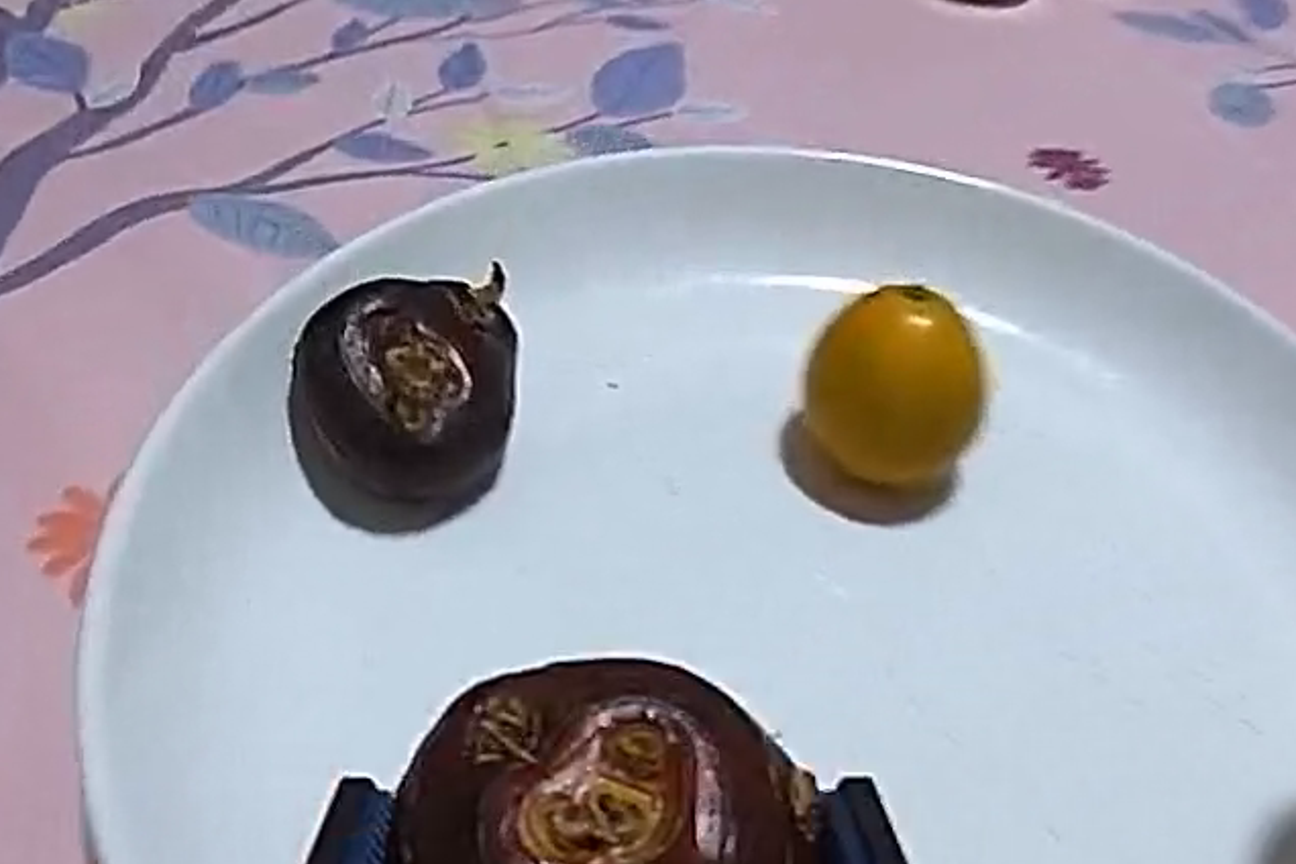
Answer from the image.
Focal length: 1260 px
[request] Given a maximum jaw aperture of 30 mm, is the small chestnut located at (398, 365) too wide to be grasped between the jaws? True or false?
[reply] true
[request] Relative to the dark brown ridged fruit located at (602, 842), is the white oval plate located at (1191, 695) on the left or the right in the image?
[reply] right
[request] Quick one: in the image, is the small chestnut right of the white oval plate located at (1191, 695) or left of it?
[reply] left
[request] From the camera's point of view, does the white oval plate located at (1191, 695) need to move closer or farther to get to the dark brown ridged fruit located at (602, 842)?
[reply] closer
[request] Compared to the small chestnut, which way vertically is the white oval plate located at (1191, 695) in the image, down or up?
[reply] down
